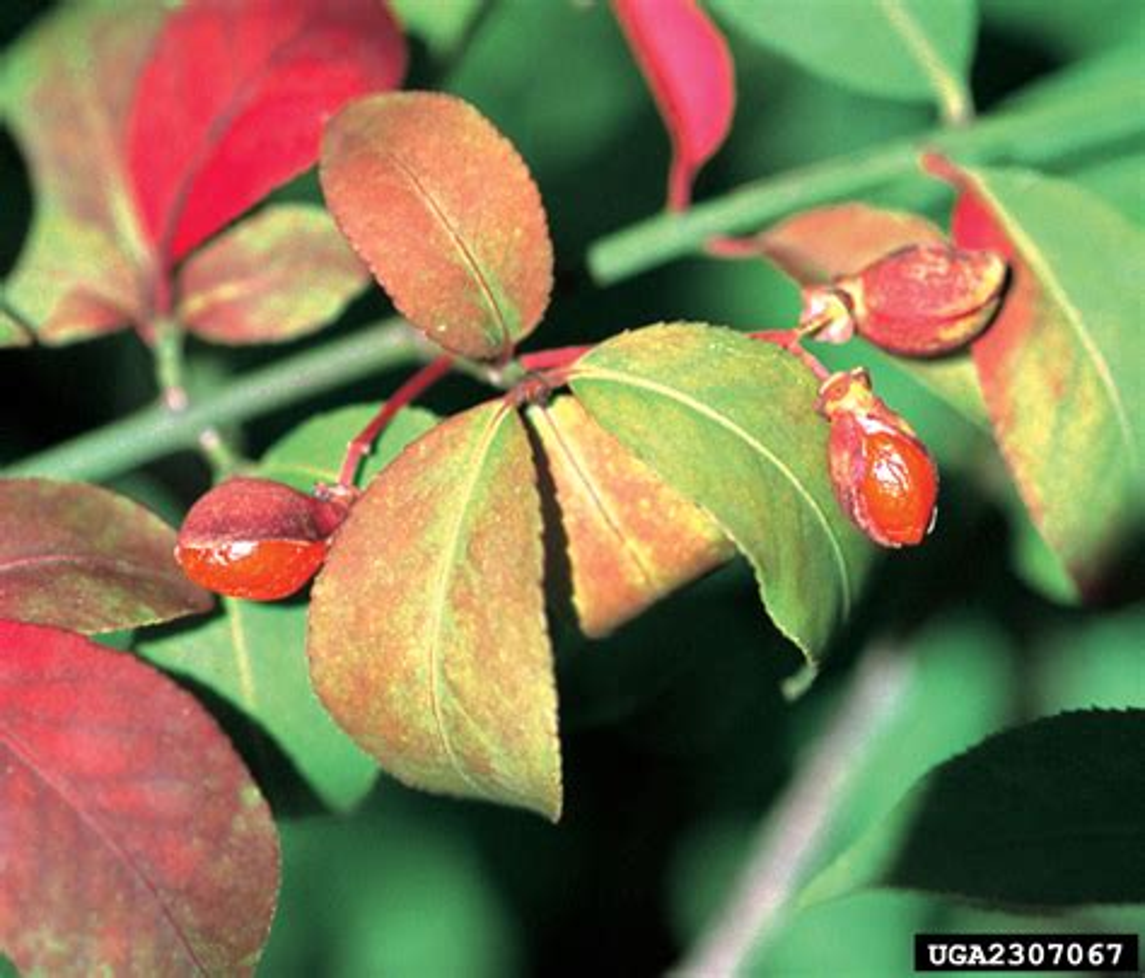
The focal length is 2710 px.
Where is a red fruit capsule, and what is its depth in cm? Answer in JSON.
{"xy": [878, 464], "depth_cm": 16.7}
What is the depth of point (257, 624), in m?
0.190
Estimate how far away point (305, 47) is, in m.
0.208
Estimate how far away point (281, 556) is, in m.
0.172
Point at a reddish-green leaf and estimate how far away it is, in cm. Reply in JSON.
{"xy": [445, 619], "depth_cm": 16.6}
